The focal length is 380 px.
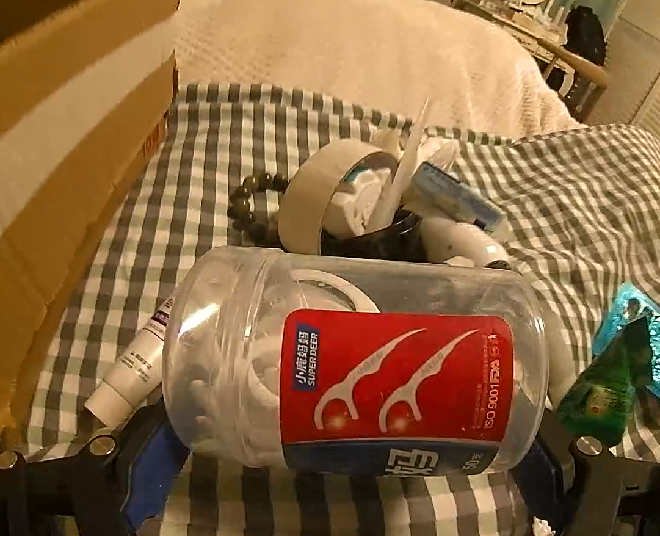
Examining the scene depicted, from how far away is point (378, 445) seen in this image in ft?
0.24

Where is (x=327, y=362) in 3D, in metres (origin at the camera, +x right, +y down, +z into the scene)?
(-0.001, 0.019, 0.075)

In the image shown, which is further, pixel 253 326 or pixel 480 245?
pixel 480 245

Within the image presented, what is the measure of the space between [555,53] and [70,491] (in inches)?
74.03

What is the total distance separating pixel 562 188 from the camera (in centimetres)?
29.0

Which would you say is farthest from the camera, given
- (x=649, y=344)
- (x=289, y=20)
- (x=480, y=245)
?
(x=289, y=20)

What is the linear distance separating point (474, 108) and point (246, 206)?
320 millimetres

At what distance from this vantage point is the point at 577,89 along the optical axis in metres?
1.76

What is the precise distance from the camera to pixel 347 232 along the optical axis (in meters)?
0.20

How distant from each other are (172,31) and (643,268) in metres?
0.41

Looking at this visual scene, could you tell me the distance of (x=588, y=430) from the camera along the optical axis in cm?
11.9

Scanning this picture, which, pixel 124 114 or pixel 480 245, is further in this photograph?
pixel 480 245

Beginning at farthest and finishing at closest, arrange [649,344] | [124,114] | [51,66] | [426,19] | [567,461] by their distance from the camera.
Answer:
[426,19], [124,114], [649,344], [51,66], [567,461]

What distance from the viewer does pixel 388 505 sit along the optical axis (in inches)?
4.28

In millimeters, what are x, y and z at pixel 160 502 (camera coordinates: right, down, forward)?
(-42, 57, 71)

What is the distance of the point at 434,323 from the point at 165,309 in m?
0.14

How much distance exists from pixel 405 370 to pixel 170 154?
0.25 meters

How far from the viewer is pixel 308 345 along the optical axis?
7.6 cm

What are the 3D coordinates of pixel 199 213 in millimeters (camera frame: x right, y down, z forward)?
(-84, -35, 230)

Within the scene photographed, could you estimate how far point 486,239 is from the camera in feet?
0.69

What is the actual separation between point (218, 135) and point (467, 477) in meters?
0.27

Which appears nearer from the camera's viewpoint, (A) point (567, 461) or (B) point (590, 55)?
(A) point (567, 461)

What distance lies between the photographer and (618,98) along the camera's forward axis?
5.519 feet
